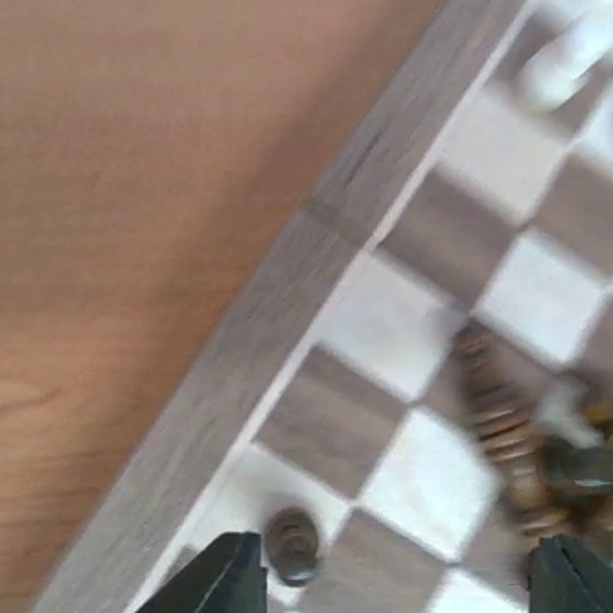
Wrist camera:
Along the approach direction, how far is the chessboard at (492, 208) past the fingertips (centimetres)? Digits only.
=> 12.3
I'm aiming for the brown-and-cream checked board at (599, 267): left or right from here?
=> right
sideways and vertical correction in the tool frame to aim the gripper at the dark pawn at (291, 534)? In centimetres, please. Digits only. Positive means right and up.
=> [-2.4, -4.3]
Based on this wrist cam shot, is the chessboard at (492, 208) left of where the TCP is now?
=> No
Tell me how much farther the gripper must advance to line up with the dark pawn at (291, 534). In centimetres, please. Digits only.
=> 5.7
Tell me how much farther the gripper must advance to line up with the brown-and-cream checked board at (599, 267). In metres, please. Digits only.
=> 0.120
